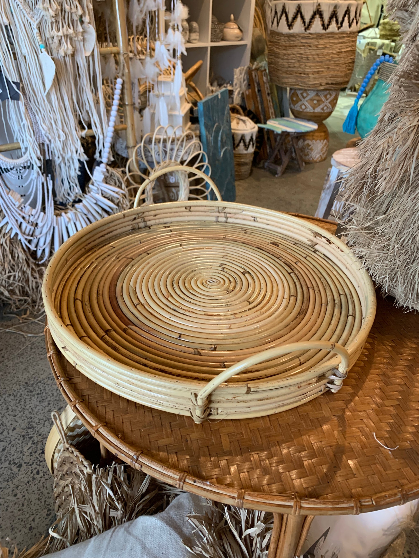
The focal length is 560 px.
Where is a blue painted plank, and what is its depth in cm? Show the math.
Pixel: (218, 142)
Edge pixels: (212, 95), (227, 201)
Span in the image = √((227 − 212)² + (201 − 95)²) = 107 px
Actual span ≈ 52.2 cm
Depth = focal length × actual span / span in the image = 560 × 52.2 / 107 = 273.2 cm
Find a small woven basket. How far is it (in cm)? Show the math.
Pixel: (242, 142)
Edge pixels: (239, 106), (244, 178)
Span in the image = √((244 − 239)² + (178 − 106)²) = 72 px
Actual span ≈ 39.8 cm
Depth = focal length × actual span / span in the image = 560 × 39.8 / 72 = 309.6 cm
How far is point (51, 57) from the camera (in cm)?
178.9
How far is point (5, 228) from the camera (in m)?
1.981
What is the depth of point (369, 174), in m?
1.359
